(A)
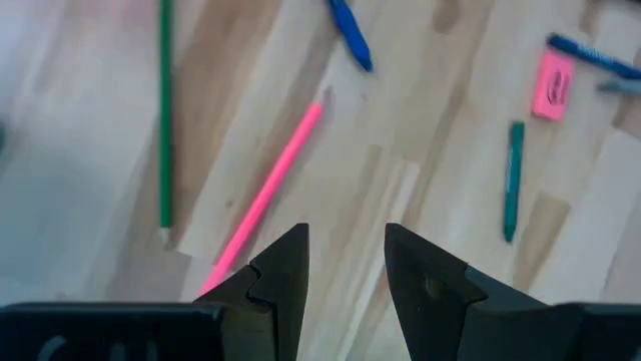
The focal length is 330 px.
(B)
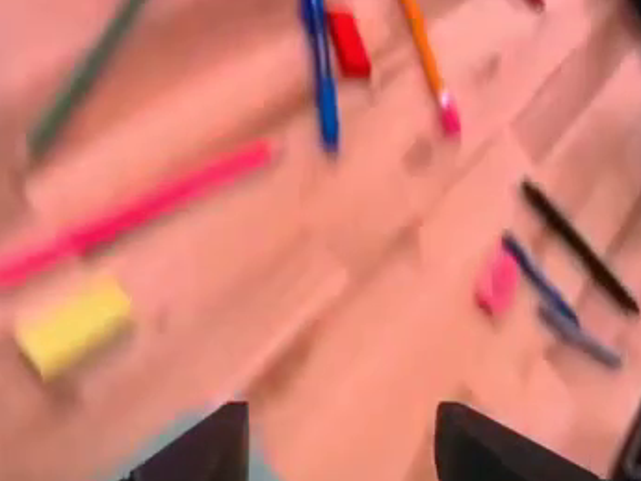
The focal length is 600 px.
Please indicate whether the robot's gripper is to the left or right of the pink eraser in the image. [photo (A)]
Left.
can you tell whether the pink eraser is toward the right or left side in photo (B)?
Right.
